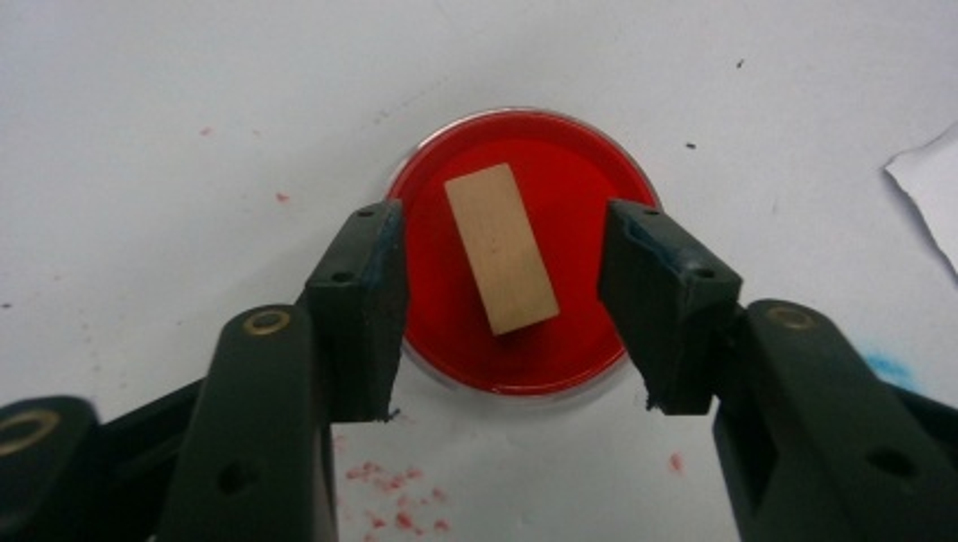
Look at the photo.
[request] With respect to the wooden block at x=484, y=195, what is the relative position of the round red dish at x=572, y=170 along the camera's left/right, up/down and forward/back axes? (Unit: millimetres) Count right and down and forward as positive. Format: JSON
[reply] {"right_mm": 24, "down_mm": -11, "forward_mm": 26}
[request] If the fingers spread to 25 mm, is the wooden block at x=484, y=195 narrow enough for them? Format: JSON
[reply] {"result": true}
